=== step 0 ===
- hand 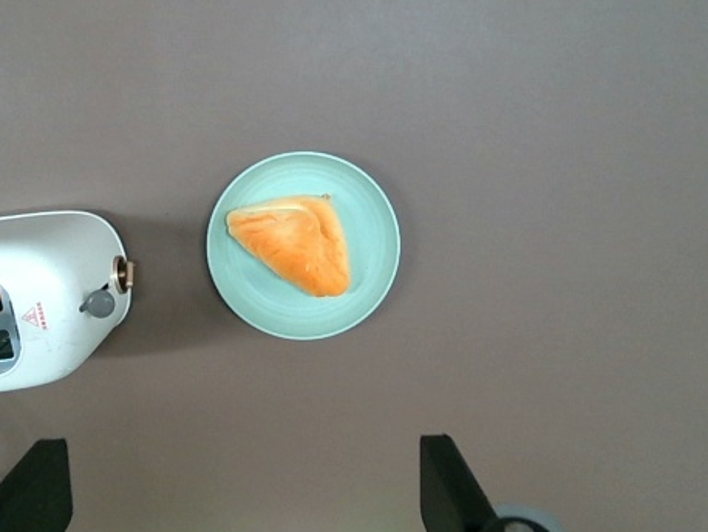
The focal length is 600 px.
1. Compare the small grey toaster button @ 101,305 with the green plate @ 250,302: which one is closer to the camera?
the small grey toaster button
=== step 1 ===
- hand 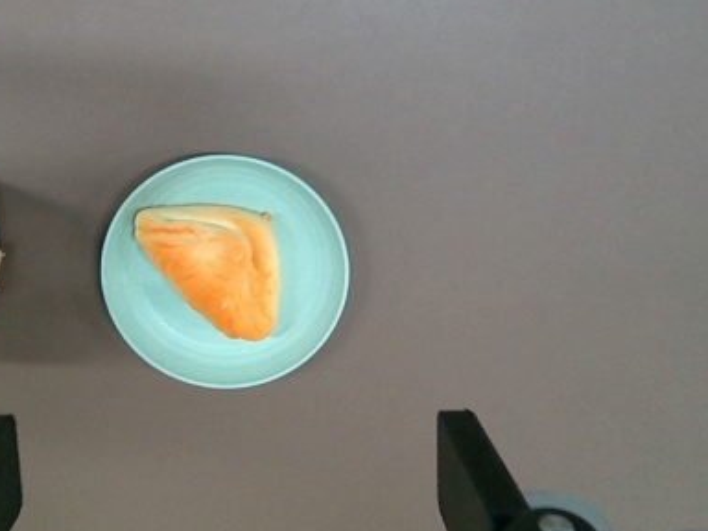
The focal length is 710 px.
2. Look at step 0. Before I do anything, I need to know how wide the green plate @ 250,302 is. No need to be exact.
203 millimeters
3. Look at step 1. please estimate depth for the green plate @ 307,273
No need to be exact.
588 millimeters
